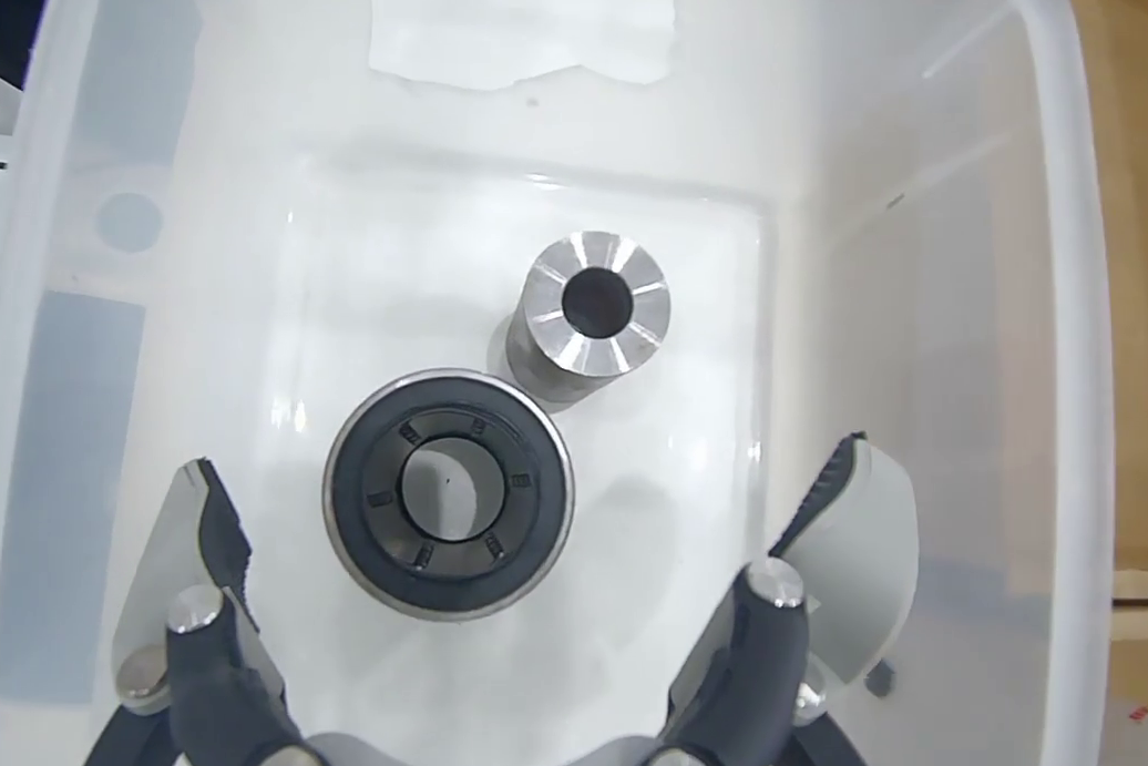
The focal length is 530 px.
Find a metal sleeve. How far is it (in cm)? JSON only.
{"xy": [593, 316], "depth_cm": 13.6}
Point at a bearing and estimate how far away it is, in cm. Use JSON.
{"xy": [359, 497], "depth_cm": 10.7}
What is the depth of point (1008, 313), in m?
0.102
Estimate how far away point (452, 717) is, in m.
0.172
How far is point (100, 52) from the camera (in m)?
0.088
